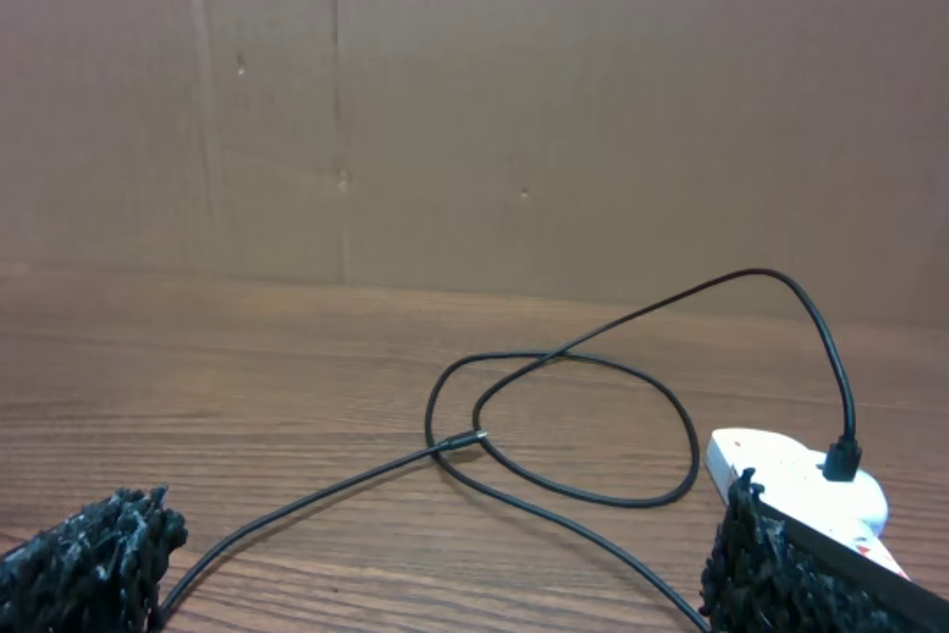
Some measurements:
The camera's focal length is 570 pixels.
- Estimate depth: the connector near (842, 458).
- Around 28.4 centimeters
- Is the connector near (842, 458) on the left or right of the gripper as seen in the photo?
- Right
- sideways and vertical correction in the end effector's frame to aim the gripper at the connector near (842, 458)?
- Right by 19.9 centimeters, down by 11.3 centimeters
